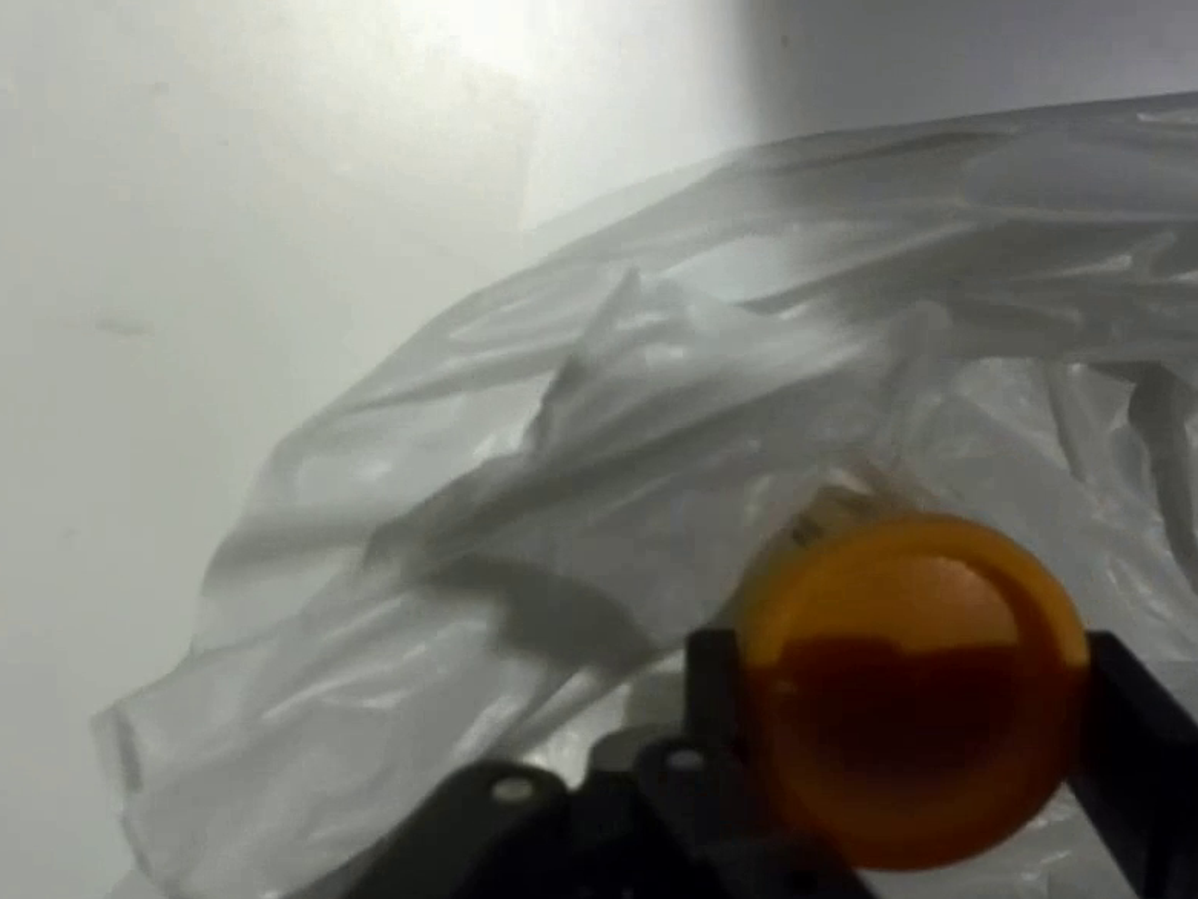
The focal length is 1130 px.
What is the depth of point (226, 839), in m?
0.15
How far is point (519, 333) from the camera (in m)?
0.19
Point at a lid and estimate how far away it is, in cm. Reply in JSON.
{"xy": [918, 723], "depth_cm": 16.2}
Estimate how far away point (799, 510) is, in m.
0.16
